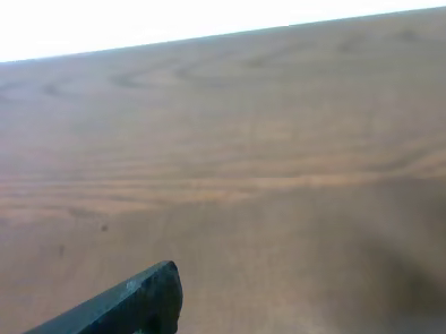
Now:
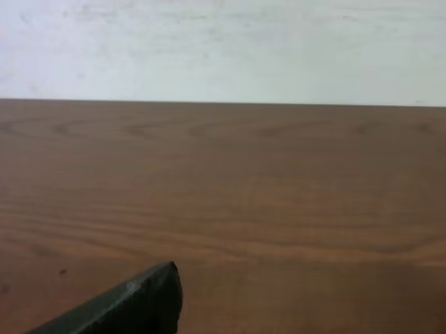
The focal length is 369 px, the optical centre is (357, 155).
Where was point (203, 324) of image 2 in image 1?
[234, 255]
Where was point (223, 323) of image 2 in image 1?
[251, 251]
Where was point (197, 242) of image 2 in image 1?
[212, 185]
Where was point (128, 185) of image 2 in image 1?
[134, 139]
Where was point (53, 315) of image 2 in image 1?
[109, 264]
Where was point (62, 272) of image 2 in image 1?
[103, 228]
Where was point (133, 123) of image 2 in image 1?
[118, 74]
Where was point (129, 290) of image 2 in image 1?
on the gripper
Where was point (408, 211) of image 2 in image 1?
[399, 127]
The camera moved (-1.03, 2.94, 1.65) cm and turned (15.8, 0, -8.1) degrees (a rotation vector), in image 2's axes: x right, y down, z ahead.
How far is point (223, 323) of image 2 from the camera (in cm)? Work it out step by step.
Match in image 1: (251, 251)
Lens distortion: small
Corrected for the turn = (251, 251) rotated by (-15.8, 0, 8.1) degrees = (217, 352)
Disparity in y = 352 - 323 = 29 px
Pixels from centre = 352 - 155 = 197 px
Depth = (focal length * move down - pixels from centre * move ahead) / disparity = (369 * 2.94 - 197 * 1.65) / 29 = (1084.86 - 325.05) / 29 = 759.81 / 29 = 26.2 cm
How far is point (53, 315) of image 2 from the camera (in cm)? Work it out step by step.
Match in image 1: (109, 264)
Lens distortion: small
Corrected for the turn = (109, 264) rotated by (-15.8, 0, 8.1) degrees = (58, 344)
Disparity in y = 344 - 315 = 29 px
Pixels from centre = 344 - 155 = 189 px
Depth = (focal length * move down - pixels from centre * move ahead) / disparity = (369 * 2.94 - 189 * 1.65) / 29 = (1084.86 - 311.85) / 29 = 773.01 / 29 = 26.7 cm
